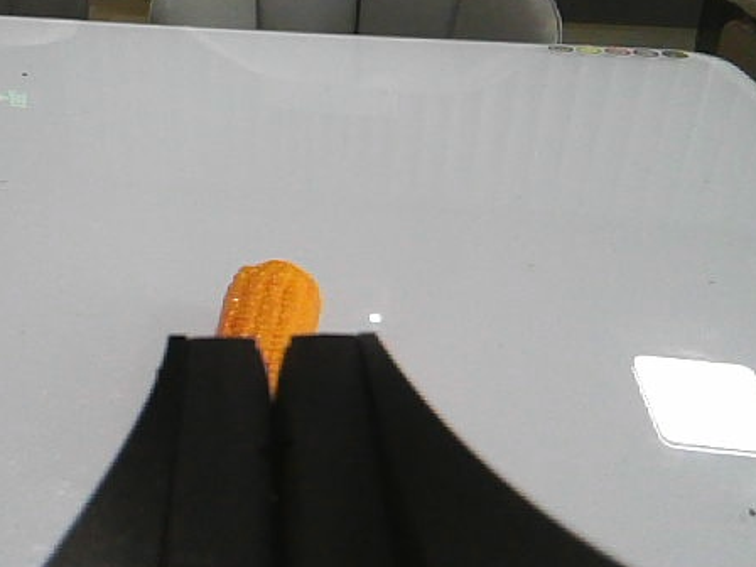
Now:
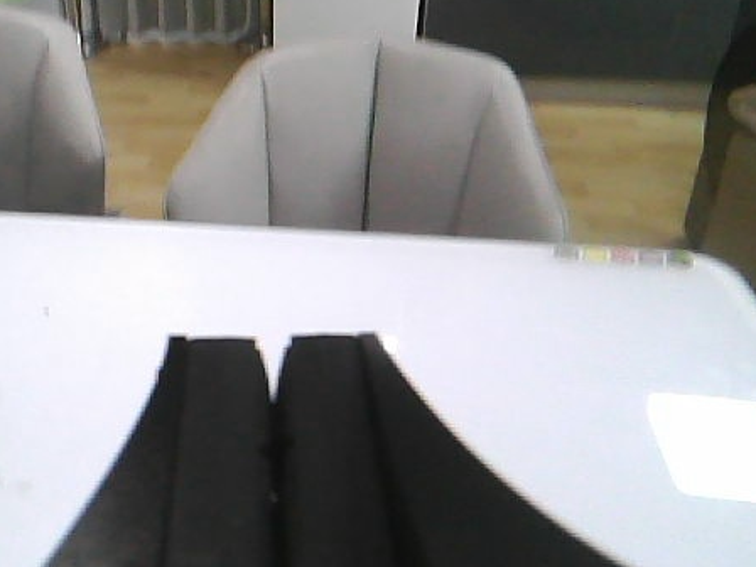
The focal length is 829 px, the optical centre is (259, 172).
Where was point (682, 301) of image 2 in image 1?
[679, 75]
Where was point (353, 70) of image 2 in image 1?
out of view
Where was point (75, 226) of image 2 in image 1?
[56, 19]
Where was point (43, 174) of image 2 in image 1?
[24, 5]
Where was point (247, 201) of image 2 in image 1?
[234, 20]
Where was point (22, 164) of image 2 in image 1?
out of view
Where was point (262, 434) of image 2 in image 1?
on the gripper
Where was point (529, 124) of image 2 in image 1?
out of view
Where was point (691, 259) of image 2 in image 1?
[687, 50]
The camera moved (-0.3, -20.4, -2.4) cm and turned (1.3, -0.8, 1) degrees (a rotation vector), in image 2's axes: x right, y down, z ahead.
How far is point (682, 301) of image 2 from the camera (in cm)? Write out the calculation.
Same point in image 1: (679, 75)
Lens distortion: small
Without the rotation = (679, 75) rotated by (-1.3, 0.8, -1) degrees = (691, 86)
Shift in y = 86 − 301 = -215 px
Pixels from centre = 86 − 172 = -86 px
Depth = (focal length × move down − pixels from centre × move ahead) ÷ shift = (829 × (-20.4) − (-86) × (-2.4)) ÷ (-215) = (-16911.6 − 206.4) ÷ (-215) = -17118 ÷ (-215) = 79.6 cm
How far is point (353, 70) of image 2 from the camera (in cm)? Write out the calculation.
Same point in image 1: out of view, so can't triangulate
Depth ≈ 108.2 cm
